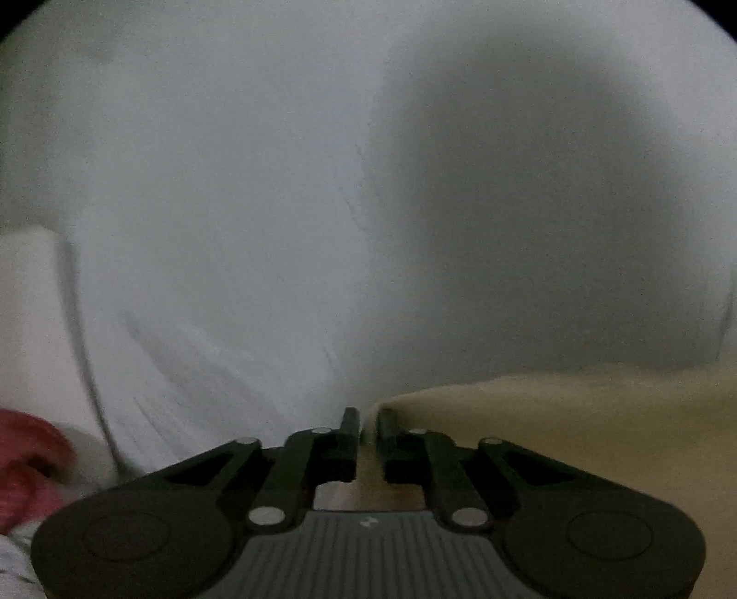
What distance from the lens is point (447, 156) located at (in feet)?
0.42

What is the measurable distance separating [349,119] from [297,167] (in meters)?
0.03

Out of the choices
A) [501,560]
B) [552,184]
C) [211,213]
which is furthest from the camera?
[211,213]

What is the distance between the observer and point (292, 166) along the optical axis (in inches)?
5.58

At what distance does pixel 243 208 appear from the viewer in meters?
0.15

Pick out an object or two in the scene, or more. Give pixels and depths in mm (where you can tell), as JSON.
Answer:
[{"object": "white sheet", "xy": [239, 220], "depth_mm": 153}, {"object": "white block", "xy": [28, 295]}, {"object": "cream garment", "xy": [576, 437]}]

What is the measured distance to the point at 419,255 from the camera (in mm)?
145

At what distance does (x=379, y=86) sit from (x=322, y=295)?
102 mm

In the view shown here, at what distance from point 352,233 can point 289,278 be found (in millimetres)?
36

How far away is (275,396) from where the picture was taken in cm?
17.7

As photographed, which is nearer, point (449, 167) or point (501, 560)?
point (501, 560)

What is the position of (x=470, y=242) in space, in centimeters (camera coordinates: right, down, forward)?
(4.2, -4.1, 13.9)

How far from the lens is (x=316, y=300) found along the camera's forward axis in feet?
0.52

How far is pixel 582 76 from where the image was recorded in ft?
0.33

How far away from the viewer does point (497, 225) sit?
0.441 feet

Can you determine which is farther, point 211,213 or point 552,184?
point 211,213

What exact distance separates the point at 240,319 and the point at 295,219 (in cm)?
5.9

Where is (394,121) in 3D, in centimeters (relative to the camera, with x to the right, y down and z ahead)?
(1.0, -9.3, 12.8)
